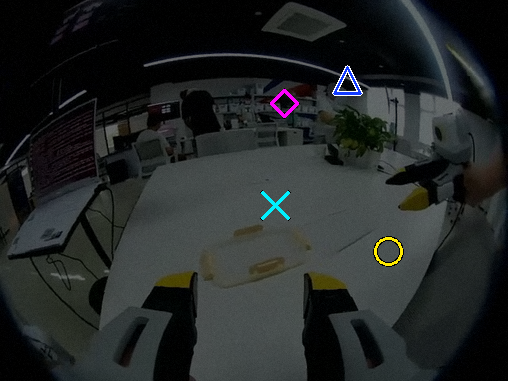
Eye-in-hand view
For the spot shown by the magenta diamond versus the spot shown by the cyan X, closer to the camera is the spot shown by the cyan X.
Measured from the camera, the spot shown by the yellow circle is 0.255 meters away.
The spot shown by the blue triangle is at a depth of 4.531 meters.
